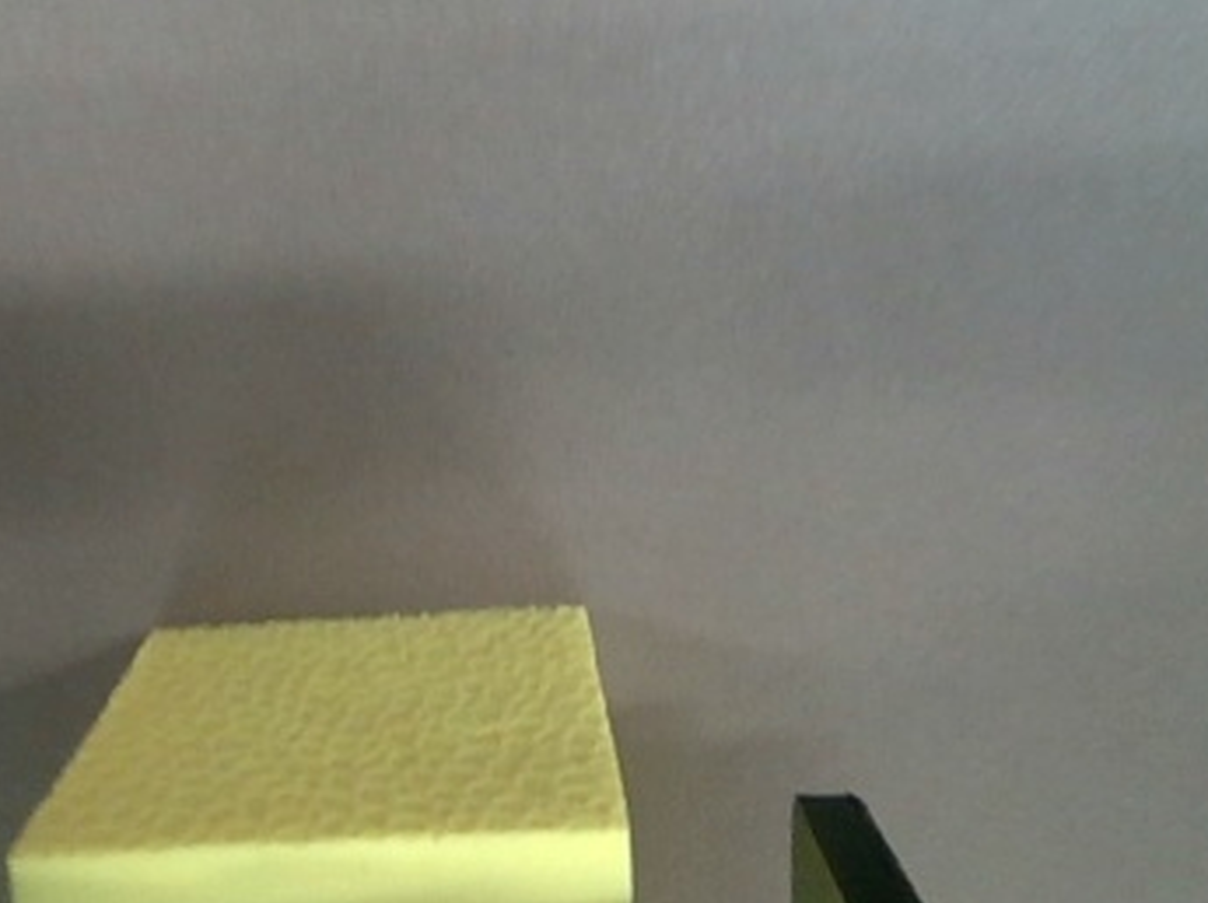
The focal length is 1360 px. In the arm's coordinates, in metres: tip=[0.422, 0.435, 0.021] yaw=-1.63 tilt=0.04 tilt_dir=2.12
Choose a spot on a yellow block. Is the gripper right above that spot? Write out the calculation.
Yellow block: at (323, 869)
Going straight down, the gripper lands at: (395, 824)
Error right in the picture ≈ -0.003 m
Error up in the picture ≈ 0.015 m, ignoring height (the point only appears below the landing spot because of the viewpoint)
Picture right, in the arm's axes = (cos(yaw), sin(yaw)) = (cos(-1.63), sin(-1.63)) = (-0.059, -0.998)
Picture up, in the arm's axes = (-sin(yaw), cos(yaw)) = (0.998, -0.059)
Move = error right · picture right + error up · picture up = -0.003 · (-0.059, -0.998) + 0.015 · (0.998, -0.059) = (0.015, 0.002) m
Goal = tip + move = (0.422, 0.435) + (0.015, 0.002) = (0.437, 0.437) m
Distance to move = √(0.015² + 0.002²) = 0.015 m
Lined up (within 0.02 m)? 0.015 < 0.02, so yes
